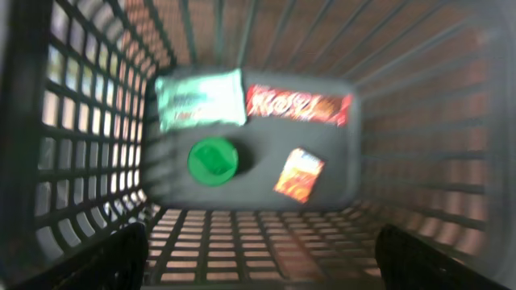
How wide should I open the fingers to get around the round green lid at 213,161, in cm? around 6.4 centimetres
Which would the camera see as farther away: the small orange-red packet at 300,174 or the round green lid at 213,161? the small orange-red packet
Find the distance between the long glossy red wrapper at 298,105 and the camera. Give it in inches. around 17.0 inches
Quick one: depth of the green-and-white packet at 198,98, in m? around 0.398 metres
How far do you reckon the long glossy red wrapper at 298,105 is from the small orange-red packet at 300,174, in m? around 0.113 metres
